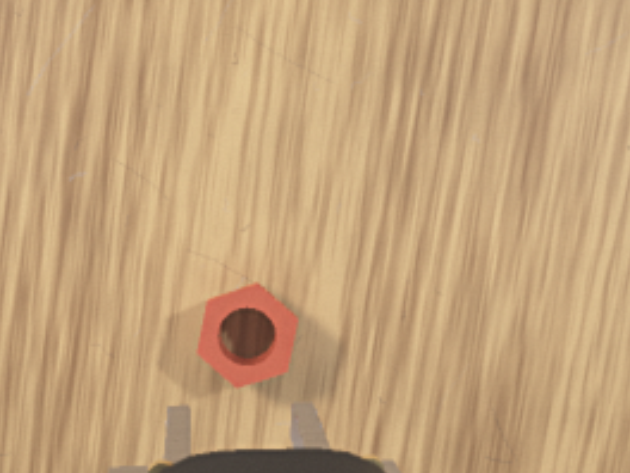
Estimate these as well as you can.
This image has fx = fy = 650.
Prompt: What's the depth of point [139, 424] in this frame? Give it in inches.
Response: About 11.1 inches.

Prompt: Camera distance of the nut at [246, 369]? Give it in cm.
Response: Close to 26.6 centimeters.

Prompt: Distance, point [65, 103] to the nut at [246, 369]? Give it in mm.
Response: That's roughly 142 millimeters.

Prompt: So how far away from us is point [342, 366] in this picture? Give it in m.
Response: Around 0.290 meters.

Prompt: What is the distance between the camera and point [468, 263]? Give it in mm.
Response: I'd estimate 297 millimeters.

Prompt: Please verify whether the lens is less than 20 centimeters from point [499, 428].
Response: nope

